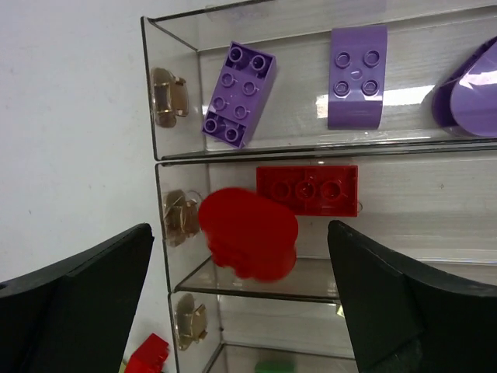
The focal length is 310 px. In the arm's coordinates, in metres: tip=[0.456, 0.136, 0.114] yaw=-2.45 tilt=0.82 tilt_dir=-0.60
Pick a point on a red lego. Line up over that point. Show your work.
Red lego: pixel (316, 190)
Going straight down, the gripper lands at: (261, 213)
Gap right in the picture ≈ 0.031 m
Gap up in the picture ≈ 0.013 m
Picture right, in the arm's axes = (cos(yaw), sin(yaw)) = (cos(-2.45), sin(-2.45)) = (-0.770, -0.638)
Picture up, in the arm's axes = (-sin(yaw), cos(yaw)) = (0.638, -0.770)
Move = gap right · picture right + gap up · picture up = 0.031 · (-0.770, -0.638) + 0.013 · (0.638, -0.770) = (-0.016, -0.030) m
Goal = tip + move = (0.456, 0.136) + (-0.016, -0.030) = (0.440, 0.106) m
Length of the move = √((-0.016)² + (-0.030)²) = 0.034 m
Lined up already (within 0.02 m)? 0.034 ≥ 0.02, so no
